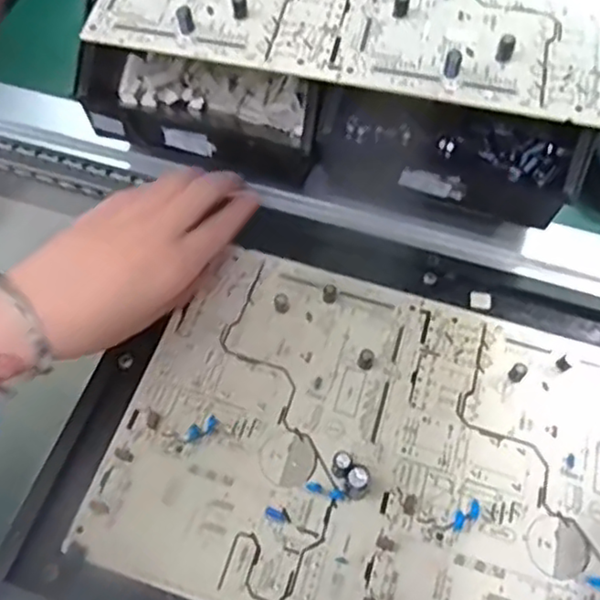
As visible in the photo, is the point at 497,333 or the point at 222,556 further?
the point at 497,333

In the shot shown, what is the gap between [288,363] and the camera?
392 mm

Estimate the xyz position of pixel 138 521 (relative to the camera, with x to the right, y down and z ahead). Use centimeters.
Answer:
(-8.3, 11.3, 34.6)

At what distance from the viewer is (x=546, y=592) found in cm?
33.3

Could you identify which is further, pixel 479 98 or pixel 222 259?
pixel 222 259

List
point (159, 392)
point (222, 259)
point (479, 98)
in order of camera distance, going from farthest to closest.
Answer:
point (222, 259), point (159, 392), point (479, 98)

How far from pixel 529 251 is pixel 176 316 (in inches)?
9.17

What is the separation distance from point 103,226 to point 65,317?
2.15 inches

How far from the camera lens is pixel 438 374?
390 millimetres

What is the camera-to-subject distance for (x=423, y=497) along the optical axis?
13.97 inches

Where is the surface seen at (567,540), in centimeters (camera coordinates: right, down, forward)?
(13.8, 12.3, 34.6)

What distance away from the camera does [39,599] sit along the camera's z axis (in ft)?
1.068

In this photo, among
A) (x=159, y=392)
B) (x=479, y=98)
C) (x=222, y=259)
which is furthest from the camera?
(x=222, y=259)

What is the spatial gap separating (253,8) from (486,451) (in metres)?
0.278

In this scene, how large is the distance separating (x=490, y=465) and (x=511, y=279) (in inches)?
4.65

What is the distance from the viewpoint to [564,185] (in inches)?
14.37

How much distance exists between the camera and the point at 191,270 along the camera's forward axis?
35.3cm

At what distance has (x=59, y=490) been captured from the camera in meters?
0.348

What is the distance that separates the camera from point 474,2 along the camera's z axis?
0.358 m

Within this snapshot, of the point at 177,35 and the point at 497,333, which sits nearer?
the point at 177,35

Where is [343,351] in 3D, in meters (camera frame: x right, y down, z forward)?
(0.026, 0.030, 0.396)

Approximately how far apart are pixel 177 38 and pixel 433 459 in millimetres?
269

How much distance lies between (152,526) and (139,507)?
0.040 ft
